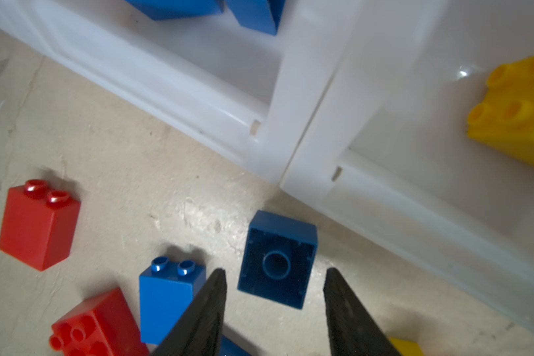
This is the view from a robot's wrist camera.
What lateral and vertical jog brings the TCP onto the line toward the blue lego at x=280, y=250?
Answer:
Right: 3 millimeters; up: 5 millimeters.
Along the tool's pointing axis, how far past the tip is the blue lego at x=280, y=250?
Answer:
12 millimeters.
Robot, is the yellow lego at x=533, y=119 under 56 millimeters from your finger tips? (yes/no)
Answer:
No.
Is the blue brick at x=168, y=290 on the left or right of the gripper as seen in the photo?
Answer:
Left.
